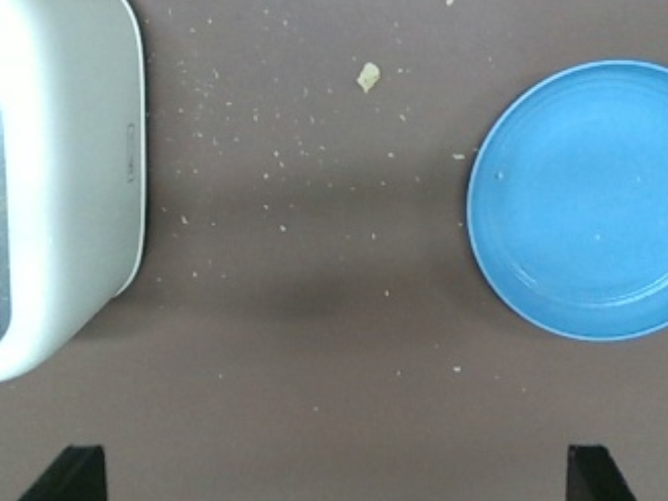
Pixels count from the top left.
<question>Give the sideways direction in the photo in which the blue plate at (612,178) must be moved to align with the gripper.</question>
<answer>left</answer>
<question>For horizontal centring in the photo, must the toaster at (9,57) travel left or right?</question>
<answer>right</answer>
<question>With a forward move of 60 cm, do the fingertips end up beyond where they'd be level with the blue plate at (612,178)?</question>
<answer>yes</answer>
